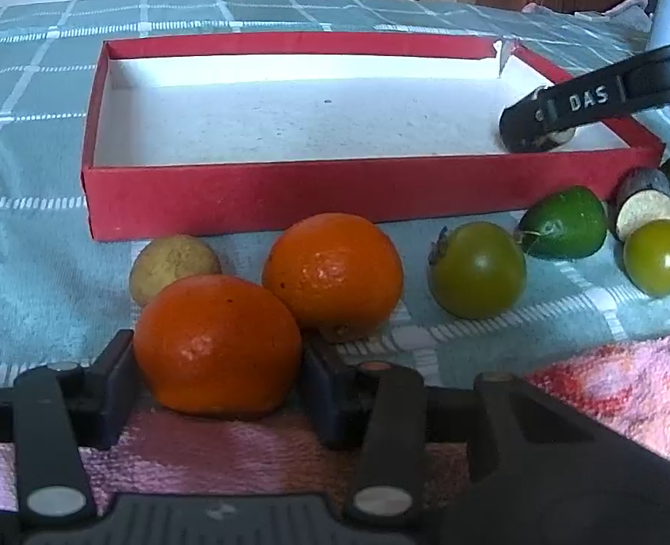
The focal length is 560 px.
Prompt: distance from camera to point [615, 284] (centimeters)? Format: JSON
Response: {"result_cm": 22.8}

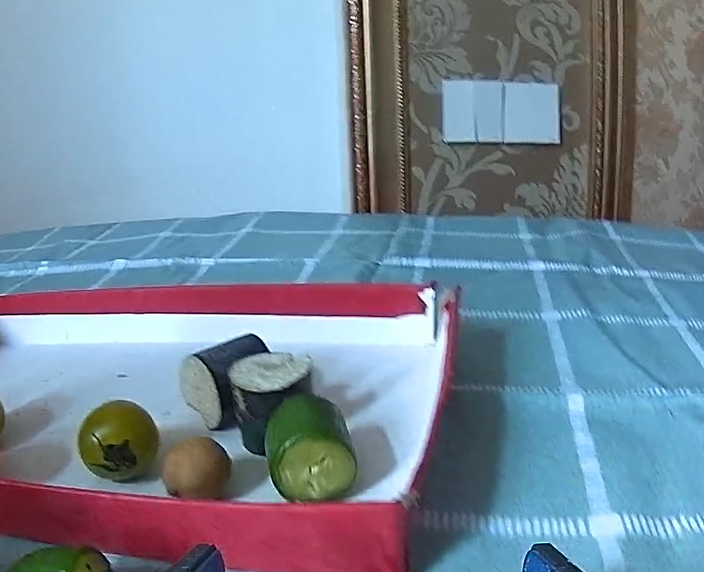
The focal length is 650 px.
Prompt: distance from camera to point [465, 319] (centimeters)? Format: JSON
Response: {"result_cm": 40.4}

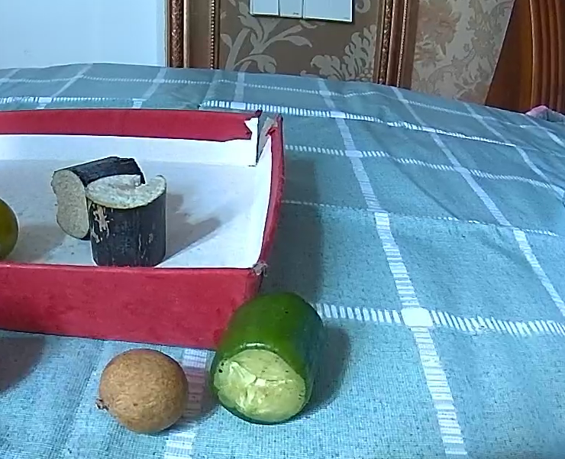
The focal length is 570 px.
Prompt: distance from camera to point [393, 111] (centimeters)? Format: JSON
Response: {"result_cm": 56.0}

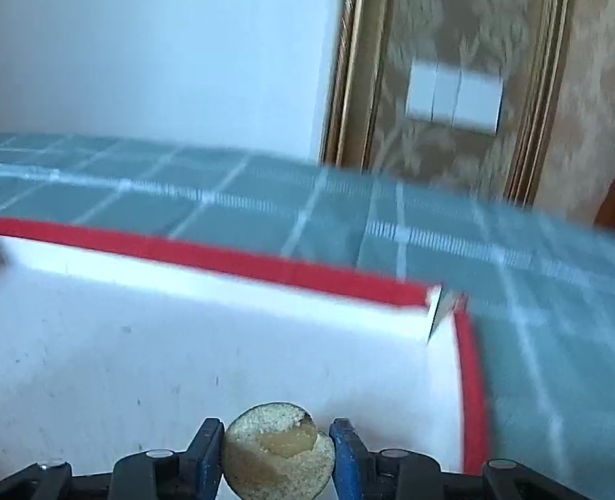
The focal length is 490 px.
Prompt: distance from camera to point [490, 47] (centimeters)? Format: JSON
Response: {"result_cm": 76.0}

